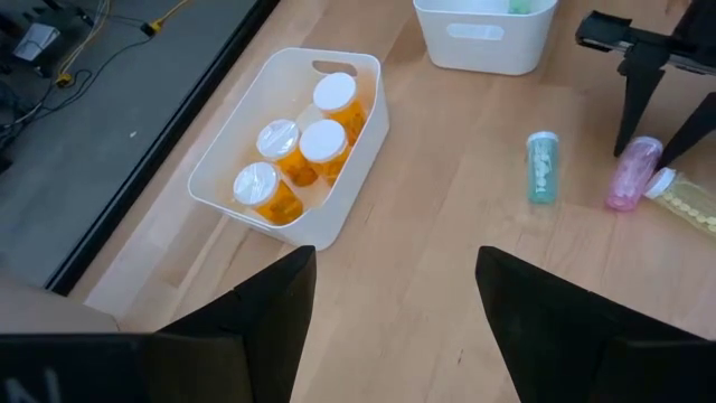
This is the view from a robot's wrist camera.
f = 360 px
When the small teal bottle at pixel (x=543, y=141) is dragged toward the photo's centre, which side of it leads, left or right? left
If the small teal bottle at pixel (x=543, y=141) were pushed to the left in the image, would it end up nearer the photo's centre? yes
